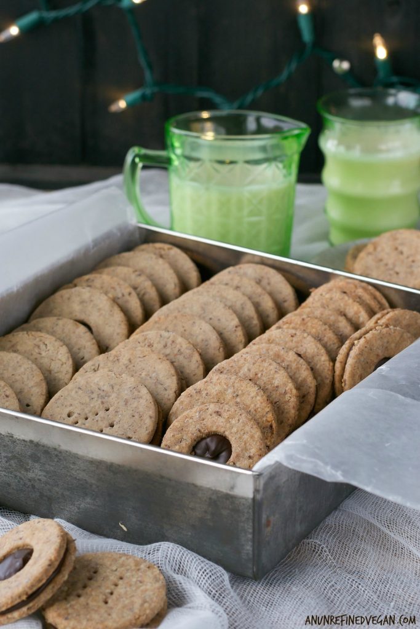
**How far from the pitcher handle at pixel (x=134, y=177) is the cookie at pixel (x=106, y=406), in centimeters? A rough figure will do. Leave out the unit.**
26

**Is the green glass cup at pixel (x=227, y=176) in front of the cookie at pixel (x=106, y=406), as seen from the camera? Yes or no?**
no

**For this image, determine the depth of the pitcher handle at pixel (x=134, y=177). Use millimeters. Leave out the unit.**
930

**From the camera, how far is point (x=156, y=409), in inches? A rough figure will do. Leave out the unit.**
28

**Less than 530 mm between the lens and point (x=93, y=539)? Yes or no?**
no

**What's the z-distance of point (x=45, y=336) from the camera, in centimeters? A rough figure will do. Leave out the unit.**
78

